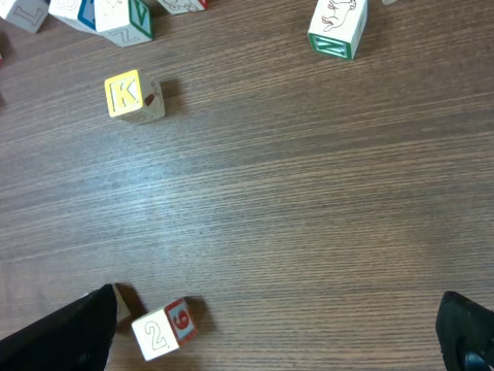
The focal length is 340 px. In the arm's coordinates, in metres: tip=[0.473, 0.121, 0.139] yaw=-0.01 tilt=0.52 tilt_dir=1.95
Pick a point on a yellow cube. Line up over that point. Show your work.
Yellow cube: pixel (134, 97)
Where the gripper would land: (322, 243)
Offset right in the picture ≈ -0.133 m
Offset up in the picture ≈ 0.105 m
Picture right, in the arm's axes = (cos(yaw), sin(yaw)) = (cos(-0.01), sin(-0.01)) = (1.000, -0.010)
Picture up, in the arm's axes = (-sin(yaw), cos(yaw)) = (0.010, 1.000)
Move = offset right × picture right + offset up × picture up = -0.133 × (1.000, -0.010) + 0.105 × (0.010, 1.000) = (-0.132, 0.106) m
Goal = tip + move = (0.473, 0.121) + (-0.132, 0.106) = (0.341, 0.227) m
Length of the move = √((-0.132)² + 0.106²) = 0.169 m
Already lined up (within 0.02 m)? 0.169 ≥ 0.02, so no
